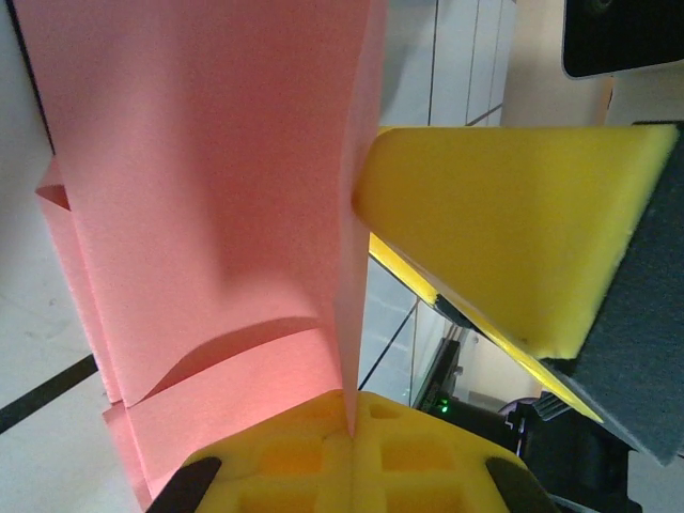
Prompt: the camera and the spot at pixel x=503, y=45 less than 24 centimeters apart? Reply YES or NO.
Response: NO

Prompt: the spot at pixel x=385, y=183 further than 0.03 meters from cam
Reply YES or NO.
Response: YES

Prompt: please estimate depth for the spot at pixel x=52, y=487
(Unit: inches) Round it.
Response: Approximately 3 inches.

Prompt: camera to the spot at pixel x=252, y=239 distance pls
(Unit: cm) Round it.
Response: About 10 centimeters from the camera.

